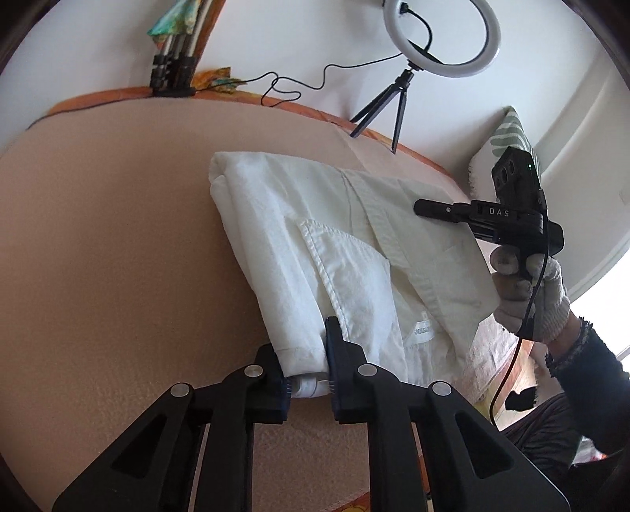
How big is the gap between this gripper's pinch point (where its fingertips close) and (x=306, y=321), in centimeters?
3.2

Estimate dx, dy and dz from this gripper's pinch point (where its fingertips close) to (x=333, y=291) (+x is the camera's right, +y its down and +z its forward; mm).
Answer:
(13, -18, 3)

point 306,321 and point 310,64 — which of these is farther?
point 310,64

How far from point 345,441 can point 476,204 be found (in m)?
0.199

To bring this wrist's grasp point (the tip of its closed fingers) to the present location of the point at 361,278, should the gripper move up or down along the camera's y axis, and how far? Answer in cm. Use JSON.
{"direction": "up", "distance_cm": 2.5}

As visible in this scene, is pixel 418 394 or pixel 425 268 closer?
pixel 418 394

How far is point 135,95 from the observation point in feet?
0.837

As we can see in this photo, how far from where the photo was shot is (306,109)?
17.10 inches

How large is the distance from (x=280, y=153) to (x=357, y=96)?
13.12 inches

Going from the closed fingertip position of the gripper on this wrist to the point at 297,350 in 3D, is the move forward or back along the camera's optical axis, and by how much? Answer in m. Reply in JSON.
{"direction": "back", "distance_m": 0.043}

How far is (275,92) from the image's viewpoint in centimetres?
39.8

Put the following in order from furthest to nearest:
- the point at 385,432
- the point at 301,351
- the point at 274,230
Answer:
the point at 274,230 > the point at 301,351 > the point at 385,432

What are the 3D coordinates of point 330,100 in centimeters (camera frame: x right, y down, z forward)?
(4.3, -35.3, 44.5)

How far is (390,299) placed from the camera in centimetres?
15.4

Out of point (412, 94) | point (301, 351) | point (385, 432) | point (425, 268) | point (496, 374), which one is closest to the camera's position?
point (385, 432)

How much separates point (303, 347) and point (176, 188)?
16.9 centimetres

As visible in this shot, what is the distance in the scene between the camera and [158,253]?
5.46 inches

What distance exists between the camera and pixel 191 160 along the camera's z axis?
20.3cm

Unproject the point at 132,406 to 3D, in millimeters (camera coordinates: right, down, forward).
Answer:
(-91, 74, 82)

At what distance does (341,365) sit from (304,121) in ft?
1.320

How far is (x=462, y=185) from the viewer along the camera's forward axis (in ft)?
2.418

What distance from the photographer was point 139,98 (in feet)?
0.810

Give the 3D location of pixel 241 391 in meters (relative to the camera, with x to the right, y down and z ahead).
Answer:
(-0.022, 0.041, 0.067)

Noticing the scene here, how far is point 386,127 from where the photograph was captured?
0.538 metres

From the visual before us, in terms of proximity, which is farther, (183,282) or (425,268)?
(425,268)

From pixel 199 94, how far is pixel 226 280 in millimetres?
362

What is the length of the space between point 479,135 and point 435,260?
2.599 feet
